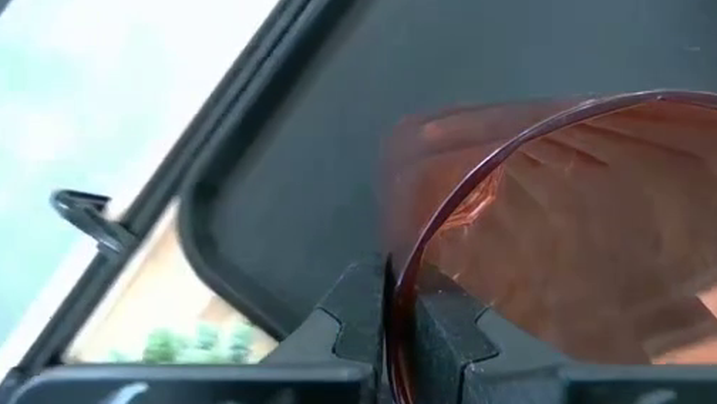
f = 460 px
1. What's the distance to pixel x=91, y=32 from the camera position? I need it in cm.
136.1 cm
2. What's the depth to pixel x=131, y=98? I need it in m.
1.319 m
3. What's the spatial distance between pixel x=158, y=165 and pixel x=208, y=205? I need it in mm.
50 mm
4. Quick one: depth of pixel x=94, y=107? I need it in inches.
52.3 in
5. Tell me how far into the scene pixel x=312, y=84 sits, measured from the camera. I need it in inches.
14.6 in
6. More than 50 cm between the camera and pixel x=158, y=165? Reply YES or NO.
NO
